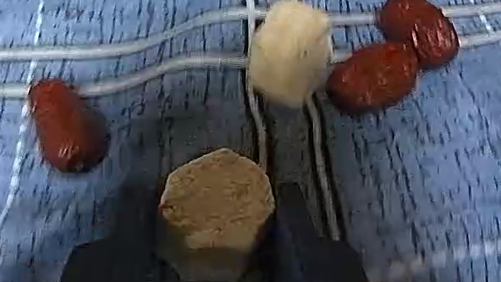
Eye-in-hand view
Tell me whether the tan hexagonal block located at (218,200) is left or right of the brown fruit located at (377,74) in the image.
left
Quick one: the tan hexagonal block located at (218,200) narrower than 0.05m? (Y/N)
Y
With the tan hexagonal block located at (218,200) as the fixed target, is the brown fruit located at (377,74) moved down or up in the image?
down
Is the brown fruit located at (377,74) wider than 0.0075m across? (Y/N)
Y
